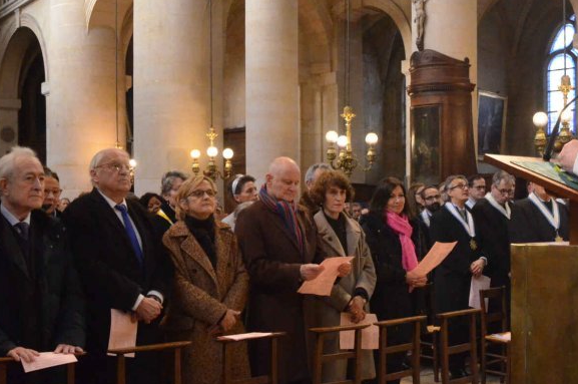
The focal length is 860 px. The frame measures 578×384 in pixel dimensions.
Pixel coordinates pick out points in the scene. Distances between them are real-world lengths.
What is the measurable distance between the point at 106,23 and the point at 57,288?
50.4 feet

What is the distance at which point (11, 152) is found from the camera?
155 inches

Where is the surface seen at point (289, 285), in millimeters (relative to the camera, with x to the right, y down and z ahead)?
(3, 486, 4487)

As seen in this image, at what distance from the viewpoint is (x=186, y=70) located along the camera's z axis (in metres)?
15.0

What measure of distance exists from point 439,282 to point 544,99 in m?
13.9

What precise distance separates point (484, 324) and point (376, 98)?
15.3 metres

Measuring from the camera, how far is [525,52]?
2029 cm

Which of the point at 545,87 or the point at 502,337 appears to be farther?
the point at 545,87

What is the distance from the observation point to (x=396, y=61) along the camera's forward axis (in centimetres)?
2125

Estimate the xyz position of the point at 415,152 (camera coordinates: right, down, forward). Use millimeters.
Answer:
(1528, -473, 10340)

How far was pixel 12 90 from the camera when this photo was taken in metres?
22.7

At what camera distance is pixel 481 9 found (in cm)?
1750

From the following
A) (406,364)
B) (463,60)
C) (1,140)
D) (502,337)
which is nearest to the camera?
(502,337)

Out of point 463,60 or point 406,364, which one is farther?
point 463,60

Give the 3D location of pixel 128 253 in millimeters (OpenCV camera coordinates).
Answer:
(-744, 292, 4149)

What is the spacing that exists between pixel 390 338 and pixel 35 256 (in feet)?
9.11

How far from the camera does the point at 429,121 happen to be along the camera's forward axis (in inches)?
396

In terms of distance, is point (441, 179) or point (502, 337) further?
point (441, 179)

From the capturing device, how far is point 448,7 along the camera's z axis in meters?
10.1

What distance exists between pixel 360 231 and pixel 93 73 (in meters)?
14.3

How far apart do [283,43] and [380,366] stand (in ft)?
30.5

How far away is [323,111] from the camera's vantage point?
1956 cm

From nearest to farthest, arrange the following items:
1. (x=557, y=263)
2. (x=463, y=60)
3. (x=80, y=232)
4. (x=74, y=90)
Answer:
(x=557, y=263) < (x=80, y=232) < (x=463, y=60) < (x=74, y=90)
